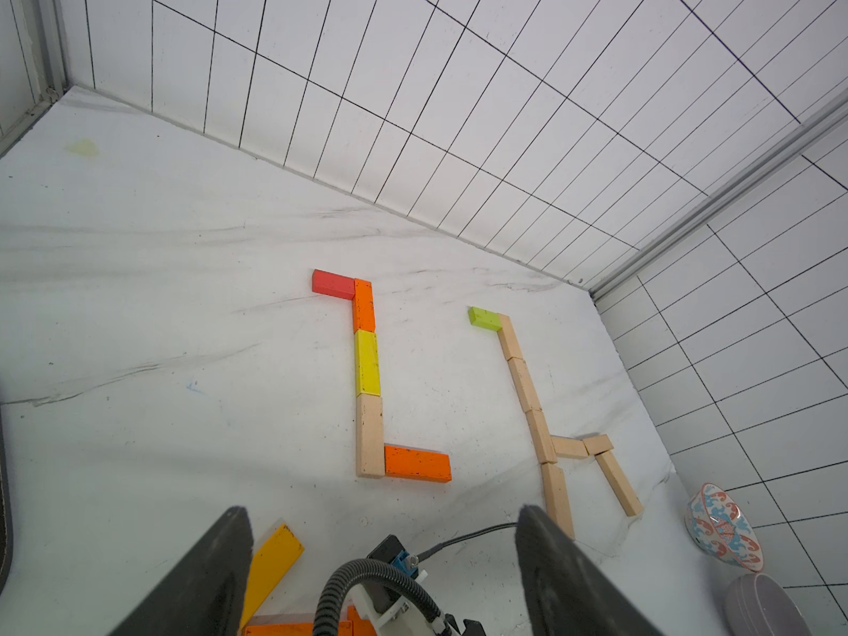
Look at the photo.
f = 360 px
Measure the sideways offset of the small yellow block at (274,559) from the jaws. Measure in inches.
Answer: 3 inches to the left
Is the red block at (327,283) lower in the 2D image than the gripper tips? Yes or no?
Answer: no
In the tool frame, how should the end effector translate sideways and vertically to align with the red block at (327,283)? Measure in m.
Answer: 0.07 metres to the left, then 0.10 metres down
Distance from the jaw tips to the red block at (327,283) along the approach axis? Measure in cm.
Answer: 41 centimetres
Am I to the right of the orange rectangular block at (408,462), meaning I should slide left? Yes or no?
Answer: no
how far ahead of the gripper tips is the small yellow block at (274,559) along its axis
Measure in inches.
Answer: 5 inches
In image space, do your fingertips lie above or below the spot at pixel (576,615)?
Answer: above
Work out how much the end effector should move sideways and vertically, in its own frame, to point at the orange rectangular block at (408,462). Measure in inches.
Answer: 2 inches to the right, then 9 inches down
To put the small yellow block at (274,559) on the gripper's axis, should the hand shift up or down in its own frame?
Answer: down
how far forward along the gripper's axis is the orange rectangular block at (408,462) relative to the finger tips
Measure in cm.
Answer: 24 centimetres
